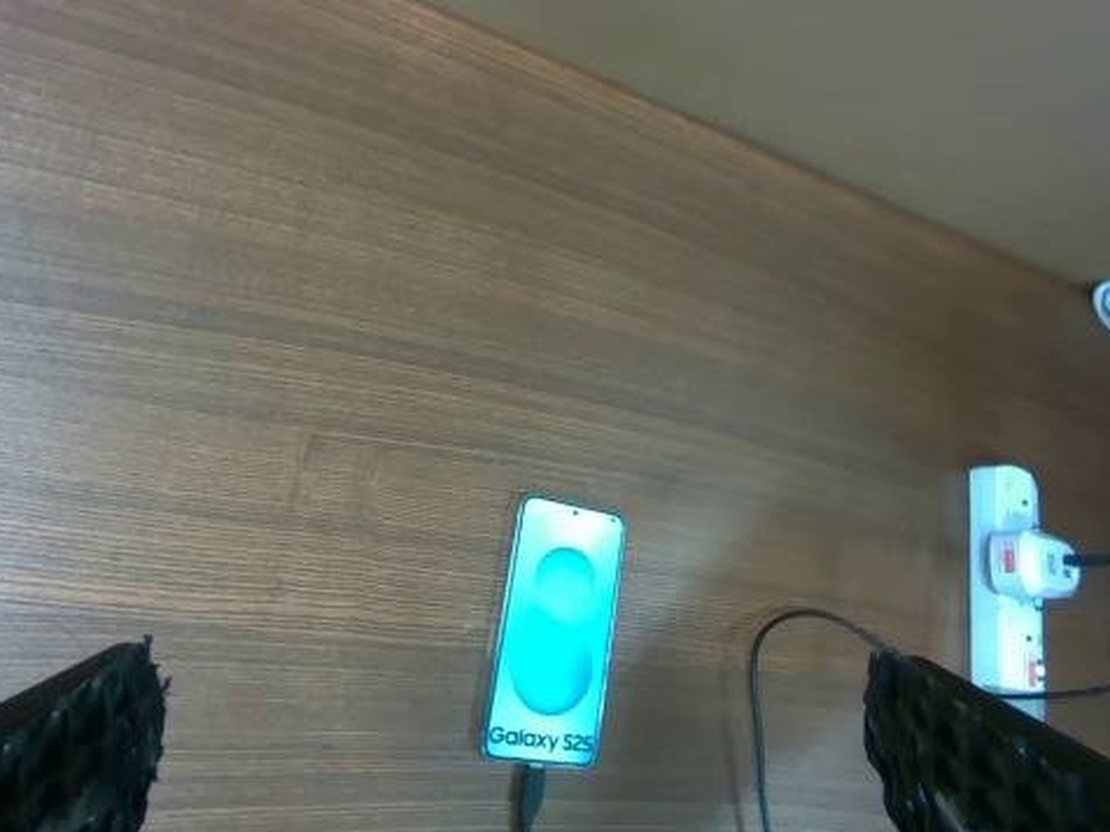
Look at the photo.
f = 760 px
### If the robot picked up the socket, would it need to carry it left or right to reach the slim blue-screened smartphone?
left

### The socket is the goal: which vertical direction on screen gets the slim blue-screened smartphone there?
up

